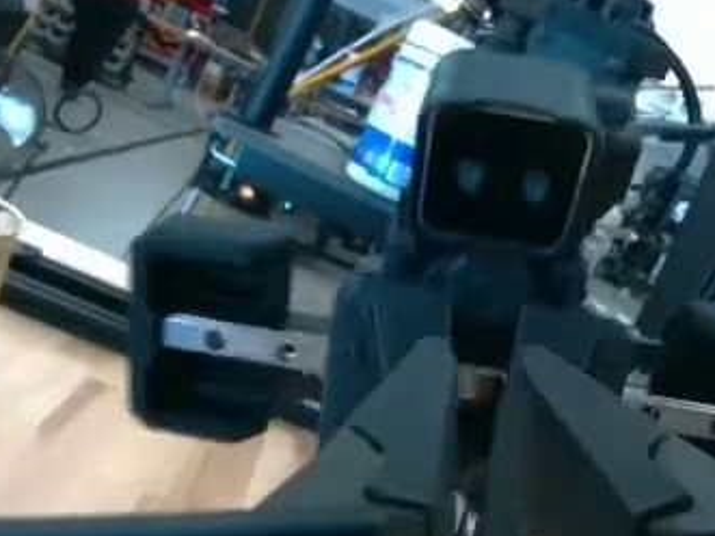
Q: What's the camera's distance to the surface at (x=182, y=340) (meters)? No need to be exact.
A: 0.20 m
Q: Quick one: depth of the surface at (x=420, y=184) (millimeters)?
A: 191 mm
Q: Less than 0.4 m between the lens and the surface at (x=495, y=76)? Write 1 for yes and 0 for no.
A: 1
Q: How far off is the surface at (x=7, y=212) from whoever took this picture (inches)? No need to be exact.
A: 18 in
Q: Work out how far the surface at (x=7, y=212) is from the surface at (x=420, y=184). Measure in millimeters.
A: 348 mm
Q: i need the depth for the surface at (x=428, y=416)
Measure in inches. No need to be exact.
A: 3 in
